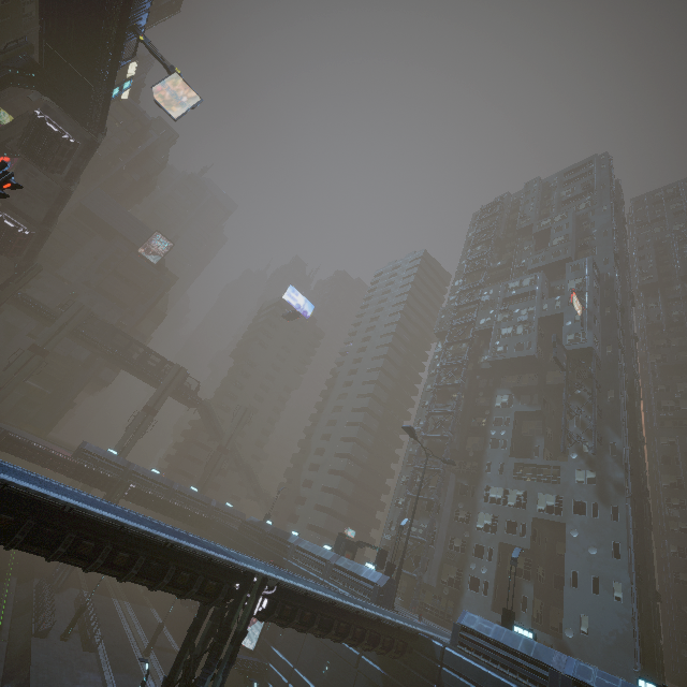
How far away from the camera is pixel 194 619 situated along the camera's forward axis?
55.6ft

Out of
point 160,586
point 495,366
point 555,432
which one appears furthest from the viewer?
point 495,366

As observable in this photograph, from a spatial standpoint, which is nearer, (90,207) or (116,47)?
(116,47)

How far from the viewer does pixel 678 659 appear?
38.2 m

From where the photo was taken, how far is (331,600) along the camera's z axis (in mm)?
17469

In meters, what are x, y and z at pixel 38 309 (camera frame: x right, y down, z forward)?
(-43.90, -4.86, 49.38)

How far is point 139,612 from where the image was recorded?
4172 cm

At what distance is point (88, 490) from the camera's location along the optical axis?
5562cm

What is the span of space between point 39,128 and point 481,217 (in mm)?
69904

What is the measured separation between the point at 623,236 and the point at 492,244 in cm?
1954

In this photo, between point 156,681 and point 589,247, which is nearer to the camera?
point 156,681

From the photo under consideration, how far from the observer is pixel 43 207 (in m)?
39.3

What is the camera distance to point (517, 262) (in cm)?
5875

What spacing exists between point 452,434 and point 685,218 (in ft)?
234

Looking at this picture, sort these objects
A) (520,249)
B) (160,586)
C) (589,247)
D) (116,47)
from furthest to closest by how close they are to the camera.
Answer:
(520,249) → (589,247) → (116,47) → (160,586)

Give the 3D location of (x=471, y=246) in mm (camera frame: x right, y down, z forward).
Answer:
(24904, -18860, 66688)

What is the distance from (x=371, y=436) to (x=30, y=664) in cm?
4739

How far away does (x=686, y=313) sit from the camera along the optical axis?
194 ft

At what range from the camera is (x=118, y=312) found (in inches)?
2502

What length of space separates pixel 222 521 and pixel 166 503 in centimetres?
854

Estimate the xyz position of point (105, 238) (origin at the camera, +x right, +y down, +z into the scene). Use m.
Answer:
(-48.84, -21.50, 70.56)

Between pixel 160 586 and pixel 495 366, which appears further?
pixel 495 366

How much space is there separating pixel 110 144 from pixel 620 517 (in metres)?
110
